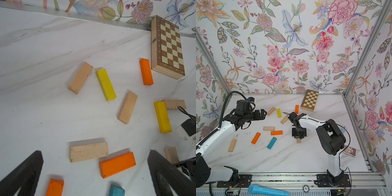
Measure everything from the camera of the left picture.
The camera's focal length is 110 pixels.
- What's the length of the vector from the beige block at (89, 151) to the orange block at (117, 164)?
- approximately 7.3 centimeters
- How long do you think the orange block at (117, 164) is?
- approximately 8.9 centimeters
